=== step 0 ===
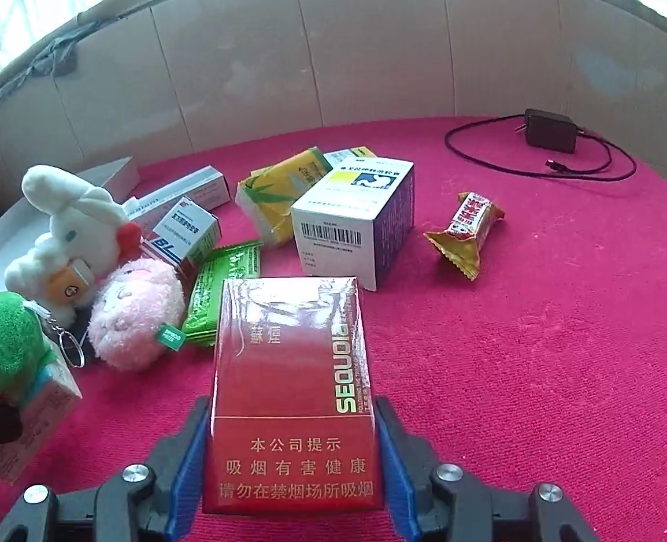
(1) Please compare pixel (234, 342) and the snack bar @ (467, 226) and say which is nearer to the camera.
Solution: pixel (234, 342)
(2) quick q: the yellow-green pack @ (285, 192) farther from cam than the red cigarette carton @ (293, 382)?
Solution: yes
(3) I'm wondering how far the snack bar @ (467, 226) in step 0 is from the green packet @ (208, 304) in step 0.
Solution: about 16.6 cm
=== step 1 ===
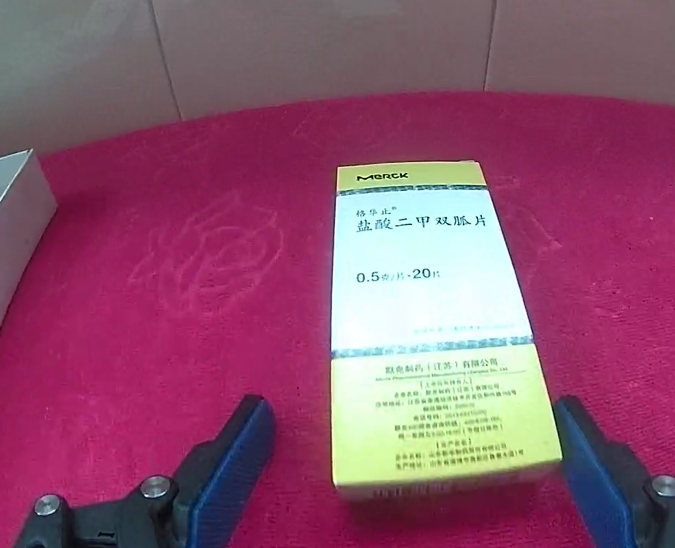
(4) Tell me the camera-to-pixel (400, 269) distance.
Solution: about 12.3 cm
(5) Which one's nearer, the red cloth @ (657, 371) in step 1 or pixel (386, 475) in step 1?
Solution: pixel (386, 475) in step 1
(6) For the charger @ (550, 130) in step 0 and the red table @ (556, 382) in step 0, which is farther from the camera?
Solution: the charger
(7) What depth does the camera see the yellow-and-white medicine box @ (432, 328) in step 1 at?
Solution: about 10.9 cm
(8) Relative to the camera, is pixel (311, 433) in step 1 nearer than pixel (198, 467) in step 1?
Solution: no
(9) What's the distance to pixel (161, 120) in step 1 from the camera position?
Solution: about 27.2 cm
